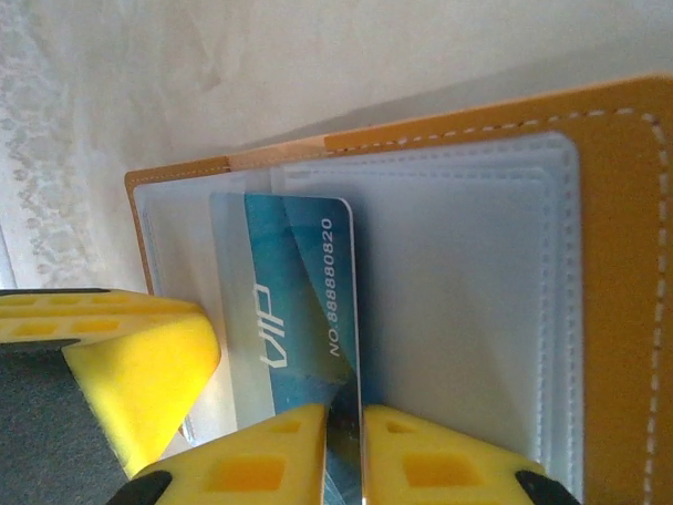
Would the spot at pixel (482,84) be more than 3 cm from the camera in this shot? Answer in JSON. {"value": true}
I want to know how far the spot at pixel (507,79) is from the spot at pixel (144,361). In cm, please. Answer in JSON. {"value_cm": 9.3}
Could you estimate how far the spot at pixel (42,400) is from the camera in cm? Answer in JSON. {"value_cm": 8.6}
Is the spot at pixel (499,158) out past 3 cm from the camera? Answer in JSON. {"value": true}
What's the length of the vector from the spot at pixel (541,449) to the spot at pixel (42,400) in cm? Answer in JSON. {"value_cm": 9.2}
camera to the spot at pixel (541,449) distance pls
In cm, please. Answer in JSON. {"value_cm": 6.4}
